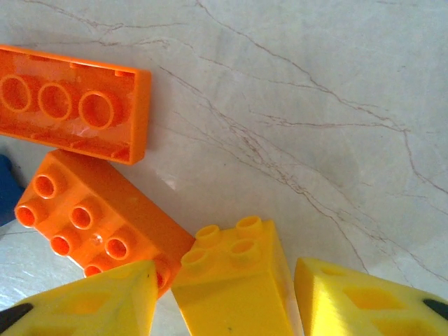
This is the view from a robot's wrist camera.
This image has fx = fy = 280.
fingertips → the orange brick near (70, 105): 7.7cm
